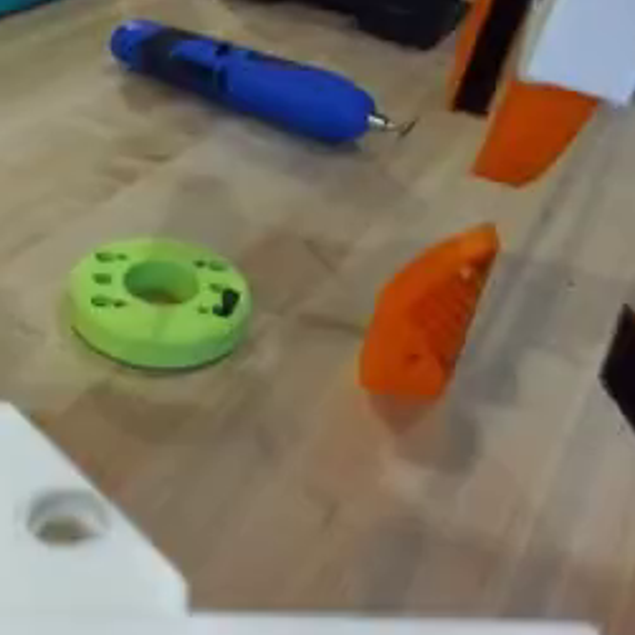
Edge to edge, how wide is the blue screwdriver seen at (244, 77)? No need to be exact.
5 cm

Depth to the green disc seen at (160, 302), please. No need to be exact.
47 cm

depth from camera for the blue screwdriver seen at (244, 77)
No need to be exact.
64 cm

